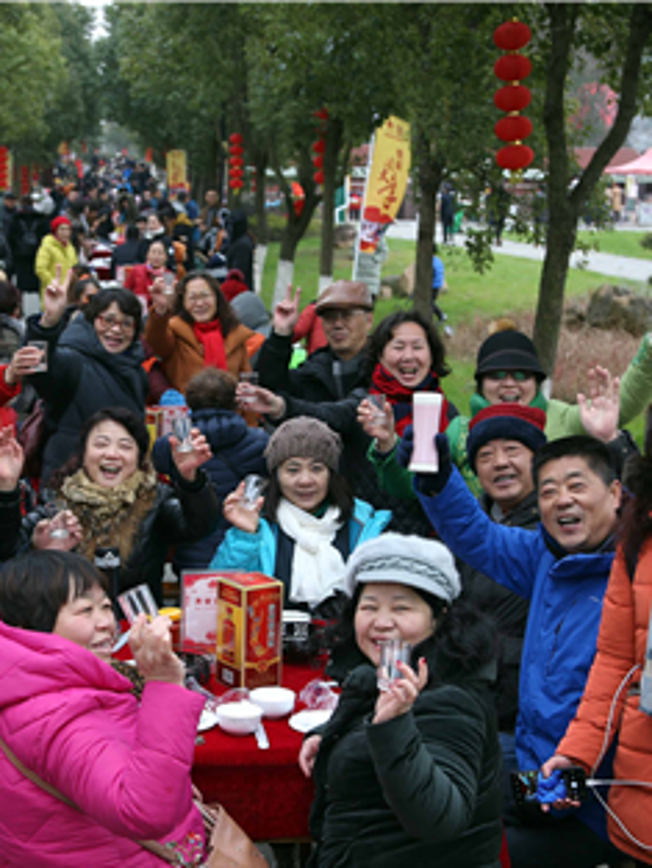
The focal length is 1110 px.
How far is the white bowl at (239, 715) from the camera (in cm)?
341.0
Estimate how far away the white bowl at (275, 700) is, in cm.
355.9
